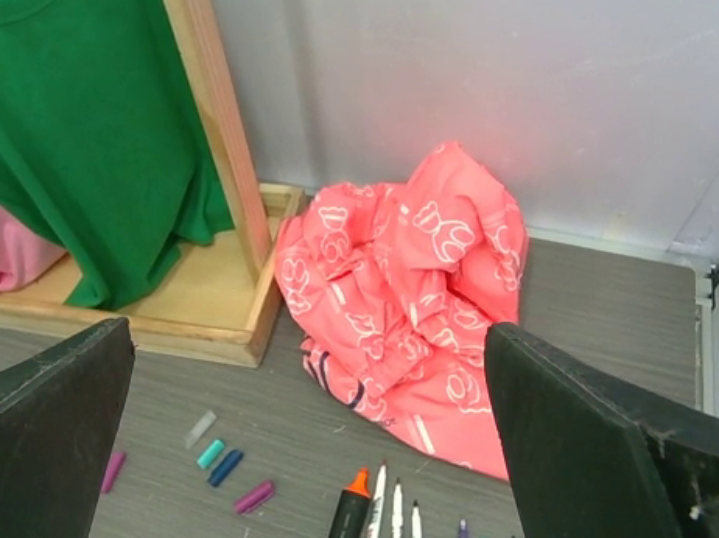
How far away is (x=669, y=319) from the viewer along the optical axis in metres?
0.69

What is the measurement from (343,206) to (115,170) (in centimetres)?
24.6

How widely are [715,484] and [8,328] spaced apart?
811 mm

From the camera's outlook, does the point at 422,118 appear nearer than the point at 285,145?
Yes

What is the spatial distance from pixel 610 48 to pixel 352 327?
0.37 meters

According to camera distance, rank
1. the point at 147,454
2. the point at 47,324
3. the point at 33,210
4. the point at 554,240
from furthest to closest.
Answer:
the point at 554,240 > the point at 47,324 > the point at 147,454 > the point at 33,210

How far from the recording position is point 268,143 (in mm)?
825

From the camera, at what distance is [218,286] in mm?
742

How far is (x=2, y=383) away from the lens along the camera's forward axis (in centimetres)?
9.7

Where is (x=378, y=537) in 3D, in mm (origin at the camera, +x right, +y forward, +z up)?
(17, 556, -242)

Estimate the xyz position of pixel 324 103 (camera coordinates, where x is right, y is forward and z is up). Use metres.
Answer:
(-0.043, 0.743, 0.203)

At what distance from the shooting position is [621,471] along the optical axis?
0.284 feet

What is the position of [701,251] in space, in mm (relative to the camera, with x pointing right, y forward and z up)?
(401, 744, 21)

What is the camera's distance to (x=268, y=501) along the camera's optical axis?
58.5 centimetres

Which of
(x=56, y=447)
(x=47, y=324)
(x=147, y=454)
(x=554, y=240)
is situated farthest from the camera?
(x=554, y=240)

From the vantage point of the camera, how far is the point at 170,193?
694 millimetres

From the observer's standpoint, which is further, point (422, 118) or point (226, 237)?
point (226, 237)

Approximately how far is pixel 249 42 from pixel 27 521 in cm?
68.7

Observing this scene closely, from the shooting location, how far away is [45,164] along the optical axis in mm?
527

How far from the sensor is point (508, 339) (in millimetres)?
136

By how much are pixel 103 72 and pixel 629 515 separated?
1.912ft

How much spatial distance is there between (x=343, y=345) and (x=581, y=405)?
1.739 feet

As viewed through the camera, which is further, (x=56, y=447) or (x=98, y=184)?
(x=98, y=184)
